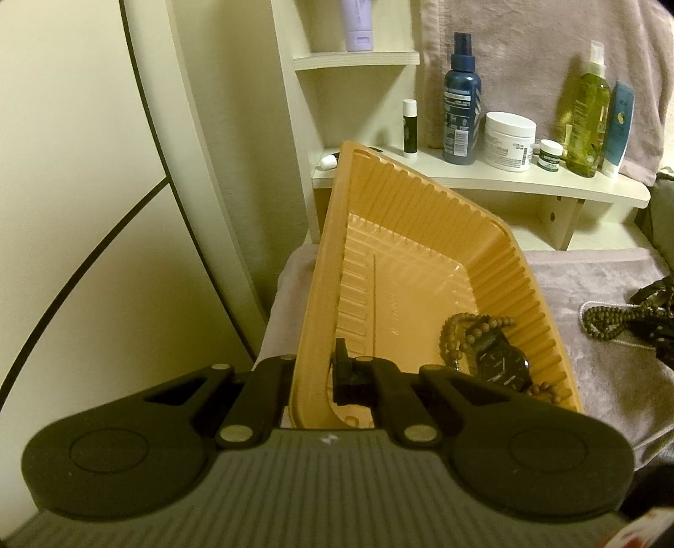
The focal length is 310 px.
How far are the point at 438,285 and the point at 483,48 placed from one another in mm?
275

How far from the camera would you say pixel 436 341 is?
229 millimetres

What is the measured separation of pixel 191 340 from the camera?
1.421 ft

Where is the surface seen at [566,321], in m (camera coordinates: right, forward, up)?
(0.246, 0.253, -0.055)

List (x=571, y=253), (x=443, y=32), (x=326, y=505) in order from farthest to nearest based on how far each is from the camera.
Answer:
(x=571, y=253) → (x=443, y=32) → (x=326, y=505)

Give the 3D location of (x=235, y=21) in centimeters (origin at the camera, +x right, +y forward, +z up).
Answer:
(-11.2, 27.3, 29.3)

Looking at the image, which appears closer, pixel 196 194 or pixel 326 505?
pixel 326 505

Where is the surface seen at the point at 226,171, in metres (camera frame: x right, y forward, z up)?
(-0.148, 0.418, 0.140)

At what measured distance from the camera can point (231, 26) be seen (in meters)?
0.28

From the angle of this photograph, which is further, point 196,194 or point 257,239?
point 257,239

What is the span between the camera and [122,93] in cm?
26.6

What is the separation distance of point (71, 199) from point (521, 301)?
0.44m

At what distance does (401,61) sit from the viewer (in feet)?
0.75

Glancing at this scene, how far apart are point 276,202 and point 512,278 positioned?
33.1 cm

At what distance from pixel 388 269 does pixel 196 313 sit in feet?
1.06

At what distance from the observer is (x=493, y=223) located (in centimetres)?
30.1

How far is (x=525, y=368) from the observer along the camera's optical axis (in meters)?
0.20

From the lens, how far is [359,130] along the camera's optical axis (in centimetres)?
36.7

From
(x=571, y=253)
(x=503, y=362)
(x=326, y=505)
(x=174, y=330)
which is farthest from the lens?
(x=174, y=330)

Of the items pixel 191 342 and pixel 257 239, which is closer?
pixel 191 342

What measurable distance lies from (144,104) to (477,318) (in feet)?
1.47

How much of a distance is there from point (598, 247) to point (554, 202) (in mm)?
106

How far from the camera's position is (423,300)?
256mm
